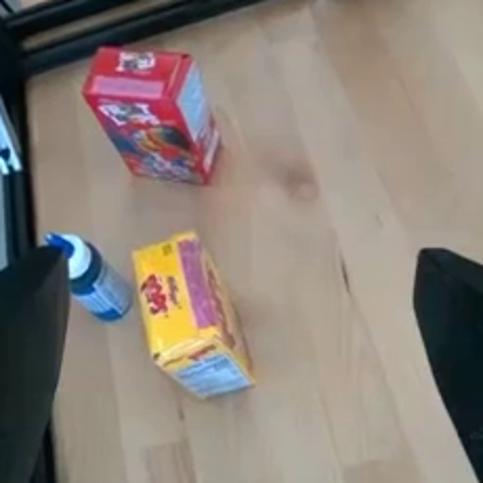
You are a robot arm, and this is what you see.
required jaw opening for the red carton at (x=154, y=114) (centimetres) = 9.2
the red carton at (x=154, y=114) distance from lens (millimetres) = 486
